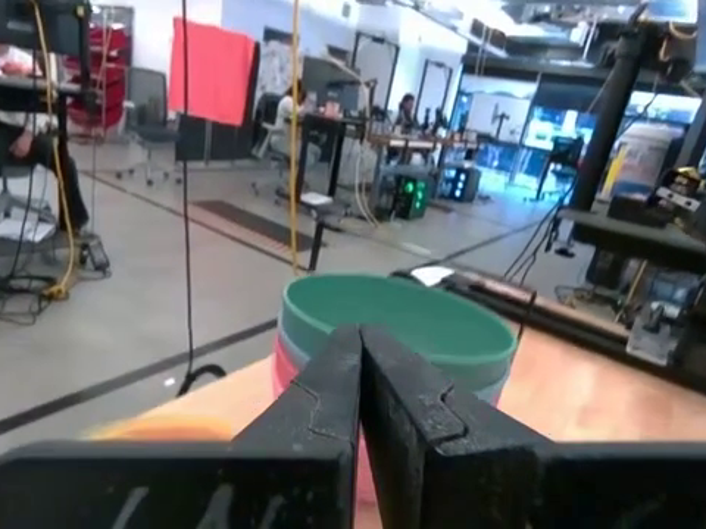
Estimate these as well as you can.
Question: How far away does the surface at (419,31) sit from the point where this was shot? Give it in m. Just the number.
Answer: 4.97

Question: Which is farther out, the surface at (358,357) or the surface at (172,274)?
Answer: surface at (172,274)

Question: From the camera, how far is the surface at (200,396)? Give it in m. Just the number.
Answer: 0.38

Question: I'd like the distance from the camera to the surface at (46,210). Give it in m. Just the number.
Answer: 2.53

